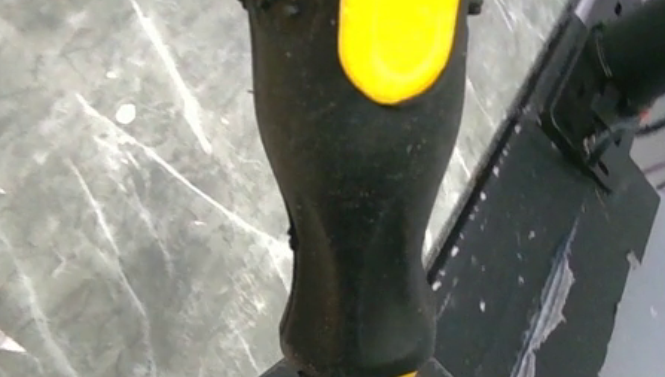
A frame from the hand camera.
the surface at column 87, row 373–the surface at column 624, row 187 distance (inches) ... 13.2
depth to the surface at column 624, row 187 (inches) ... 15.8
distance the surface at column 17, row 163 to the surface at column 101, row 276 (inches) ... 1.8
sensor-to-surface at column 101, row 276 distance (inches) ... 8.6
3D dist the surface at column 11, row 58 to the surface at column 156, row 70 (inches) ... 1.9
